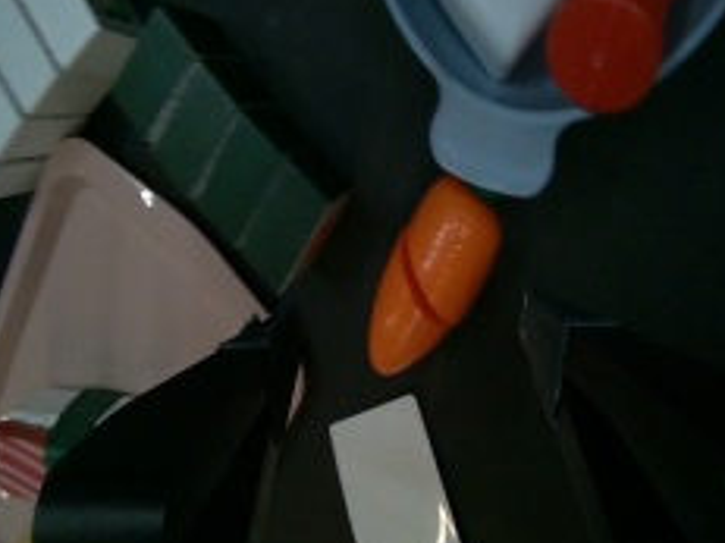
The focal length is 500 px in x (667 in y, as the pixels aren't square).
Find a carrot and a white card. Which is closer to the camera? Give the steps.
Carrot: pixel (431, 280), depth ≈ 19.5 cm
White card: pixel (403, 525), depth ≈ 24.5 cm
Comparison: 19.5 < 24.5
Closer: carrot
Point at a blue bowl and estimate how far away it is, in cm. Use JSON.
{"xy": [525, 98], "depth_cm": 16.8}
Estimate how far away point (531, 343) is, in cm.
14.0
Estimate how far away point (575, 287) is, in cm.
21.5
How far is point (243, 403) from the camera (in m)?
0.10
